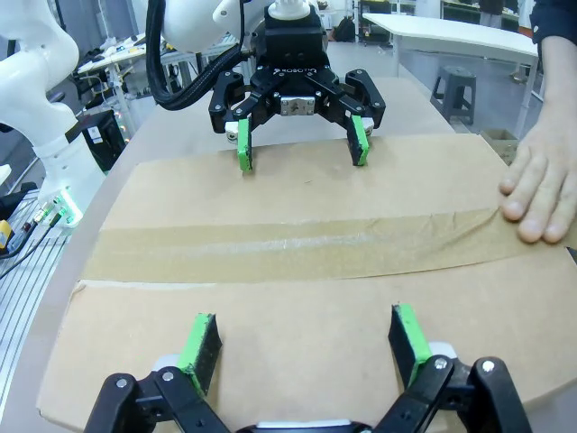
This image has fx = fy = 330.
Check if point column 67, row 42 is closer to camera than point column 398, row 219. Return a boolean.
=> False
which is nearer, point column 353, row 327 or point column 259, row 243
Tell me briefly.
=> I'd say point column 353, row 327.
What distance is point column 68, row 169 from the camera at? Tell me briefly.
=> About 0.551 m.
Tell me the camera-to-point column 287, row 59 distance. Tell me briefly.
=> Depth: 0.271 m.
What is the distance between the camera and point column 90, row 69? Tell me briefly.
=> Approximately 1.525 m.
